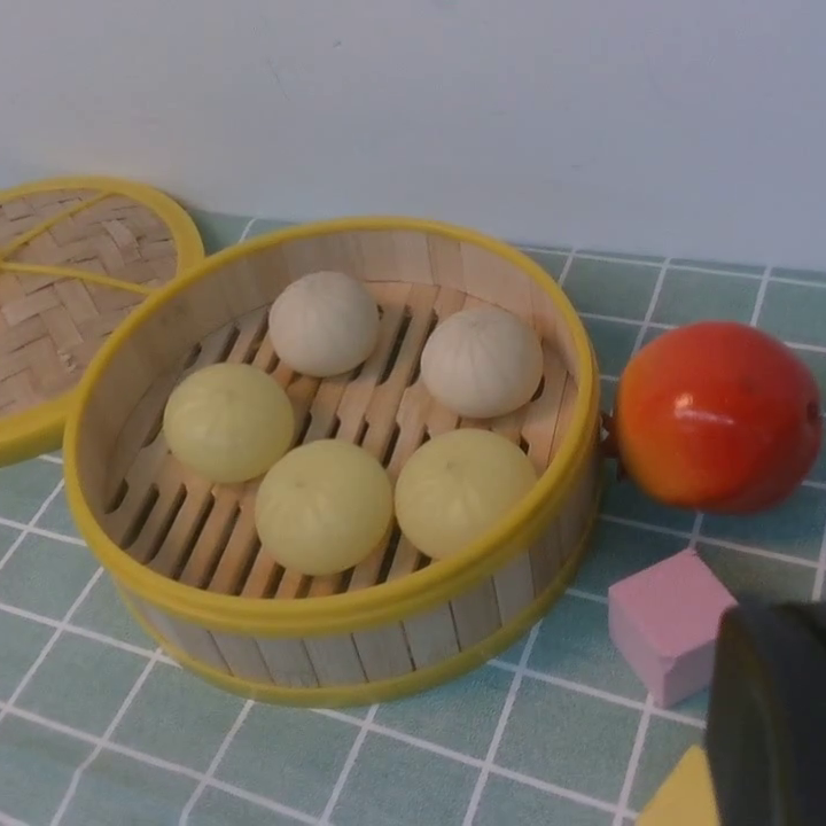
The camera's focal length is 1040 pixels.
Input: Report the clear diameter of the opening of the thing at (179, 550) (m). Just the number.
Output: 0.21
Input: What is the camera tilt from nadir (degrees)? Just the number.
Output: 42
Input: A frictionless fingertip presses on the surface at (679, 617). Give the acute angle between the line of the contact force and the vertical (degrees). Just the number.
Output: 2
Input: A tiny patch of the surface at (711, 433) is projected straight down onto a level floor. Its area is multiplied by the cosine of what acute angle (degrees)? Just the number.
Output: 55
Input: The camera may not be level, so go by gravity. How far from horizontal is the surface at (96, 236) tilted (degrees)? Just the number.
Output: 4
